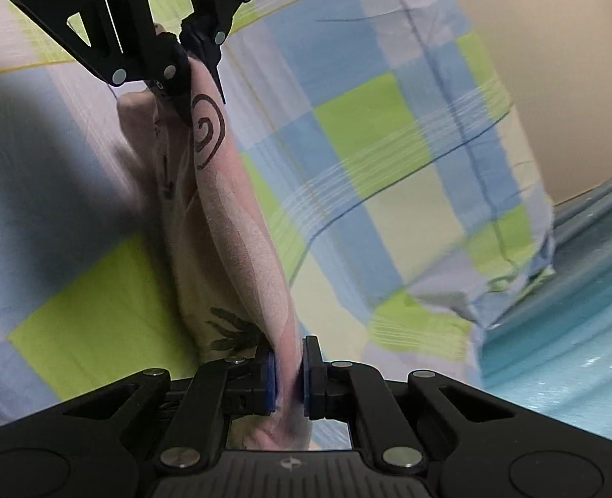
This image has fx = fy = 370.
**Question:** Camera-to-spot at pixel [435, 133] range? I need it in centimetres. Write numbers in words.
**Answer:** Sixty-one centimetres

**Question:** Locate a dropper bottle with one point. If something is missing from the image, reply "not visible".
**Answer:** not visible

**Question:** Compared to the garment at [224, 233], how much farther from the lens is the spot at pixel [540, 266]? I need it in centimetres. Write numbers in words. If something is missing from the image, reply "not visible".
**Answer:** Fifty-eight centimetres

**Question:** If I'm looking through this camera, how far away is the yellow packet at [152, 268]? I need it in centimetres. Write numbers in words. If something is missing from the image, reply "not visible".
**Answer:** not visible

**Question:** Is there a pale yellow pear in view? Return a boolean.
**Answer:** False

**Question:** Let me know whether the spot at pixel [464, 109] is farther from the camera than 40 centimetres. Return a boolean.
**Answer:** True

